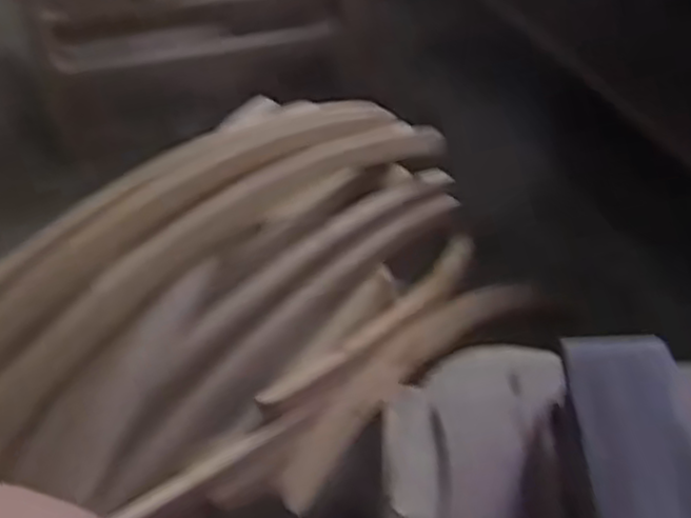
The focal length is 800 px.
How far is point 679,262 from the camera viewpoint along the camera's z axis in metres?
1.855

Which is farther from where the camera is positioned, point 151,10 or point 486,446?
point 151,10

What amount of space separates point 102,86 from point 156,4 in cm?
22.8

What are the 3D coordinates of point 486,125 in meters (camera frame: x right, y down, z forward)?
(0.407, -0.385, 2.271)

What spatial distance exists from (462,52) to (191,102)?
0.795 m

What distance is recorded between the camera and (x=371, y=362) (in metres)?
1.064

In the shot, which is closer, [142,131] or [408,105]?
[142,131]

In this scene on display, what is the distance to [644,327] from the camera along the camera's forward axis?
2.013 m

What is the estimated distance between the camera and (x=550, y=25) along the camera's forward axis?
1.962 metres

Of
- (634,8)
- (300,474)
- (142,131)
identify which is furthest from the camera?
(142,131)

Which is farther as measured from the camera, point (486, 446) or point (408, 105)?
point (408, 105)

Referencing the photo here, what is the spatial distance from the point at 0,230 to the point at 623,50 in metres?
1.921

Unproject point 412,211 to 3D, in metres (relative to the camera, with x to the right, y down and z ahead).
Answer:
(0.102, -0.073, 1.211)

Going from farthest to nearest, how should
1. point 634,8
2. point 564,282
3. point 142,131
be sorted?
point 564,282
point 142,131
point 634,8

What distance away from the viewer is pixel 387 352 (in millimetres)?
1076

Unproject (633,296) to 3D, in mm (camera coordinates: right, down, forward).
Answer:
(734, 96, 2011)

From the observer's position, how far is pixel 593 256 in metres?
2.079

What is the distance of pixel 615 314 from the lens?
6.774 feet

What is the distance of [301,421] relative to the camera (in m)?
1.015

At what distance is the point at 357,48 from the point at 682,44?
0.788 metres

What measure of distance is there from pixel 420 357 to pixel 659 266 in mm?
1053

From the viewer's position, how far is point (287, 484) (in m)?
0.929

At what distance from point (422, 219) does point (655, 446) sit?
1.919 ft
